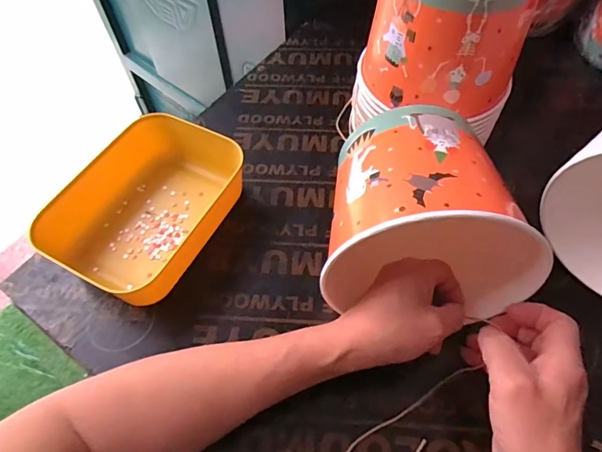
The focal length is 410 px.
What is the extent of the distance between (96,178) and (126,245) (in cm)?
7.6

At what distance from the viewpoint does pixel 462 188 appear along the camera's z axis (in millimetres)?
274

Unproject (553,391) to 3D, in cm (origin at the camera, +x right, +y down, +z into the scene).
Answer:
(16.1, 10.5, 26.2)

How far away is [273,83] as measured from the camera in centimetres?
56.7

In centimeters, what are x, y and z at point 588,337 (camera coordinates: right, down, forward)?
(25.7, 10.0, 36.7)

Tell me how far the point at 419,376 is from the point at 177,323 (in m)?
0.223

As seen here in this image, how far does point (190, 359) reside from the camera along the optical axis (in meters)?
0.306

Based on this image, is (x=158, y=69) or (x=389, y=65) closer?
(x=389, y=65)

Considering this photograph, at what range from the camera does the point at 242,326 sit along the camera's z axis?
38.4cm

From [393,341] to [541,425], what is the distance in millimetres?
102

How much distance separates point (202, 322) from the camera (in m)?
0.384

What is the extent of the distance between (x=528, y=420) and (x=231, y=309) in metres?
0.252

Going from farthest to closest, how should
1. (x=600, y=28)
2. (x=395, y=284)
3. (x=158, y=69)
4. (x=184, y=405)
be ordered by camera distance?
(x=158, y=69) > (x=600, y=28) > (x=395, y=284) > (x=184, y=405)

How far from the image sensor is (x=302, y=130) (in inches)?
20.42

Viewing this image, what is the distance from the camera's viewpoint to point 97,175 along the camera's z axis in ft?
1.397

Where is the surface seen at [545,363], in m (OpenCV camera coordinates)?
(0.164, 0.092, 0.276)

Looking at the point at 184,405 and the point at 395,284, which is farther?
the point at 395,284

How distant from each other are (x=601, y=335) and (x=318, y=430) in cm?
26.3

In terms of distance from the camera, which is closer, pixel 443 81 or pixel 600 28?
pixel 443 81

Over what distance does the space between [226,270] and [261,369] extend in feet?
0.448

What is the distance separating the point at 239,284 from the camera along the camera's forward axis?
0.405 meters

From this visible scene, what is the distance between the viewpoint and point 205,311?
1.274 ft

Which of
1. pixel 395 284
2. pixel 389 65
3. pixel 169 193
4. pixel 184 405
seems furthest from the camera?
pixel 169 193
